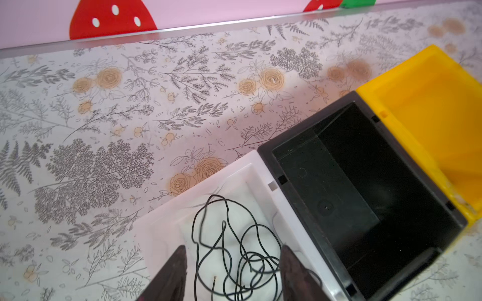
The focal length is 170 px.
required lateral move for the white plastic bin seen at (208, 179):
Left
the white plastic bin seen at (208, 179) distance along gripper axis:
64 millimeters
